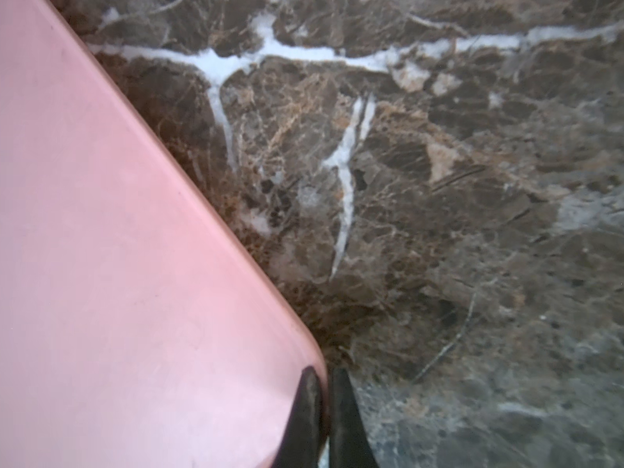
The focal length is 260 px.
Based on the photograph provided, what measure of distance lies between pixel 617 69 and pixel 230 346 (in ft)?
0.60

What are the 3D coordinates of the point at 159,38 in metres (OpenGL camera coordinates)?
(-0.069, 0.083, -0.122)

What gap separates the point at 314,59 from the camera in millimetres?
111

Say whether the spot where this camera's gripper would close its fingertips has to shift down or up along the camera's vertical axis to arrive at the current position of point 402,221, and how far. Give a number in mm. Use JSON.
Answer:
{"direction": "up", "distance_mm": 54}

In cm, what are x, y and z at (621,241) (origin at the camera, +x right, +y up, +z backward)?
(11.6, -0.3, -9.2)

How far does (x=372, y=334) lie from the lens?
10.6 cm

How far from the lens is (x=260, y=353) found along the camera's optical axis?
11.0cm

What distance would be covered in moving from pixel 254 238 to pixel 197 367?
5.7 cm

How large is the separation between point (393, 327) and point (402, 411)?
3.2 centimetres

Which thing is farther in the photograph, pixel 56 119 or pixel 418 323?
pixel 56 119

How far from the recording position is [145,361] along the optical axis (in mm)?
121

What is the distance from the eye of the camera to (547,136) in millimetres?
96

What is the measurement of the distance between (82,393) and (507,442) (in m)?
0.19

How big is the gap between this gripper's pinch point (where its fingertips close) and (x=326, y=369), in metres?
0.007

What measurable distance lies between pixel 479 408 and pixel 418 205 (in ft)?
0.26

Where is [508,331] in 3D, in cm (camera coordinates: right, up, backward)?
(7.7, -3.5, -9.8)

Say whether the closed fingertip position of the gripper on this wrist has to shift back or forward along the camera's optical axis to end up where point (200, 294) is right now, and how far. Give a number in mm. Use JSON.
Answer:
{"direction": "forward", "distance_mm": 20}

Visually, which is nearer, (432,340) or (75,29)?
(432,340)

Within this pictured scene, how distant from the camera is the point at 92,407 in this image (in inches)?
5.01

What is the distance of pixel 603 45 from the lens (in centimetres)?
9.3

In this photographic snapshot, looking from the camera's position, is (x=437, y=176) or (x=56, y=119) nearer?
(x=437, y=176)

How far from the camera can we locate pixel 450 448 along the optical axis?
102mm

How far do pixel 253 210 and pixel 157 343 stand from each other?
69mm

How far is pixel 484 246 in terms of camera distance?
99 millimetres

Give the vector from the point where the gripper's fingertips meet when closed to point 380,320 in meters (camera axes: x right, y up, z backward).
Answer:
(0.024, 0.016, -0.011)
